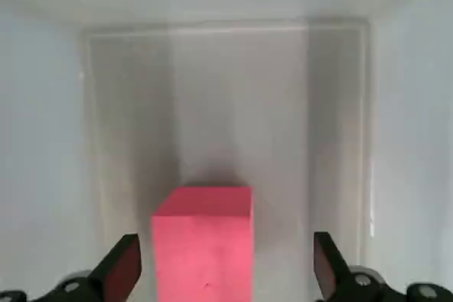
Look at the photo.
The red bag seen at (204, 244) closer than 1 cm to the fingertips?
nope
